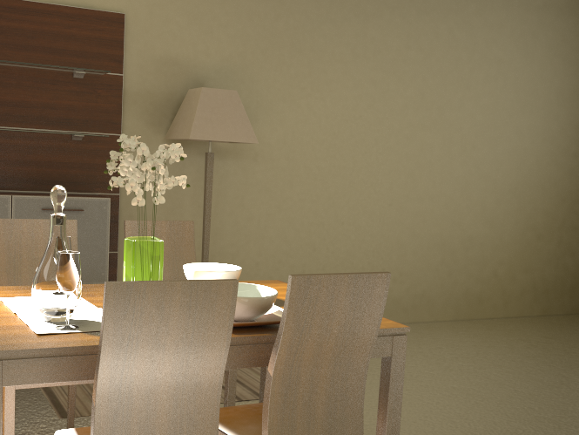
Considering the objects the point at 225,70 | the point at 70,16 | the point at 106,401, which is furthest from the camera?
the point at 225,70

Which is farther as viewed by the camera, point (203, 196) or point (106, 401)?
point (203, 196)

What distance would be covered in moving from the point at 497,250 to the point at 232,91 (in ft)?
10.3

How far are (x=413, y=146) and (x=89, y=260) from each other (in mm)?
2939

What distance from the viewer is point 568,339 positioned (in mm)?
6419

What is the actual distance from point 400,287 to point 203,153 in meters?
2.12

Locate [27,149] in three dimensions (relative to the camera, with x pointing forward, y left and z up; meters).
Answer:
(5.01, 1.71, 0.44)

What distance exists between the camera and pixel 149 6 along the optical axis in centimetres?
535

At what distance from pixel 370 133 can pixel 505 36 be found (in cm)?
161

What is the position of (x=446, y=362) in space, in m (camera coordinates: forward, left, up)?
(5.40, -1.10, -1.01)

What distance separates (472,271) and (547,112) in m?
1.62

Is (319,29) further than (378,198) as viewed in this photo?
No

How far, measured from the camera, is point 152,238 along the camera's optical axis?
8.94 feet

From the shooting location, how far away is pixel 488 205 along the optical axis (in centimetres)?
696

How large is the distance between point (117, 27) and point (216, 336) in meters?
3.69

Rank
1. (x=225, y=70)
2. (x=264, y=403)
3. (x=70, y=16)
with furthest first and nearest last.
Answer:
(x=225, y=70) > (x=70, y=16) > (x=264, y=403)

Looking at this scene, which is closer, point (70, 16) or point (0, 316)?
point (0, 316)

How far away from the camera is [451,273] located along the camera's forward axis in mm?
6836

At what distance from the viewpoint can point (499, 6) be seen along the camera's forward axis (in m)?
6.80

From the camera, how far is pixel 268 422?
2269 millimetres

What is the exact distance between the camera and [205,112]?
5.09 metres

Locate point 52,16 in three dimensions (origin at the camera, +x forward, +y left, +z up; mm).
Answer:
(5019, 1535, 1295)

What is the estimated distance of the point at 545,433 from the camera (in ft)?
13.2
